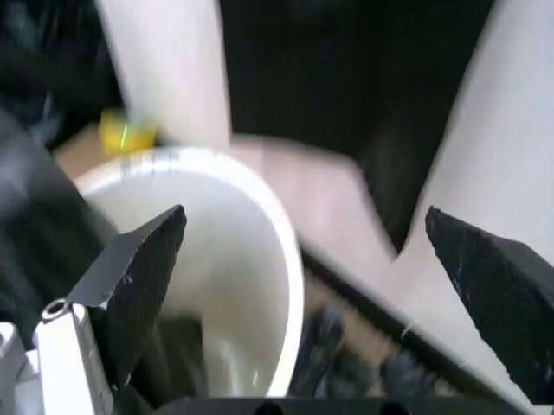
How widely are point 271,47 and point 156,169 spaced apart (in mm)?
164

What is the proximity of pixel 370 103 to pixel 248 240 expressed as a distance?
0.16 meters

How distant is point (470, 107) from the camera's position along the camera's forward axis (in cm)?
25.4

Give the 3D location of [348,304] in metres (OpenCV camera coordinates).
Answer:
(0.129, 0.123, 0.484)

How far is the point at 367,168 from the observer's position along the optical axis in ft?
1.02

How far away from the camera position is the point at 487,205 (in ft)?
0.91

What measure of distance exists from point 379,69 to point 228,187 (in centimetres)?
16.5

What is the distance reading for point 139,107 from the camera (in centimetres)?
72.8

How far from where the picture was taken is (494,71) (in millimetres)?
232

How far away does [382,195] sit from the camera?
0.30 meters

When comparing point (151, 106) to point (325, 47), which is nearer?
point (325, 47)

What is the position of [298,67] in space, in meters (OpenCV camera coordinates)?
(0.028, -0.120, 0.316)

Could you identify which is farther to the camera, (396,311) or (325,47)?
(396,311)

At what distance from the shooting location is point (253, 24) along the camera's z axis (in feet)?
1.05

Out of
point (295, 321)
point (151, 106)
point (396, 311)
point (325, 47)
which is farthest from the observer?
point (151, 106)

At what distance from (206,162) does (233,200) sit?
1.70 inches

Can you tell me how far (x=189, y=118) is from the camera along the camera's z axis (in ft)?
1.91

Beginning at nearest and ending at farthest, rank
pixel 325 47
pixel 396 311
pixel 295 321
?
pixel 295 321, pixel 325 47, pixel 396 311

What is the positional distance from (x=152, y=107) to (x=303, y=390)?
1.884 feet

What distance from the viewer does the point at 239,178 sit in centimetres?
28.0

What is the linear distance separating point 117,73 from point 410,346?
0.84 m

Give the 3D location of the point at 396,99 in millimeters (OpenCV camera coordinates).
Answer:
(110, -74, 252)

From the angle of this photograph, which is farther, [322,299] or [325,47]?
[322,299]
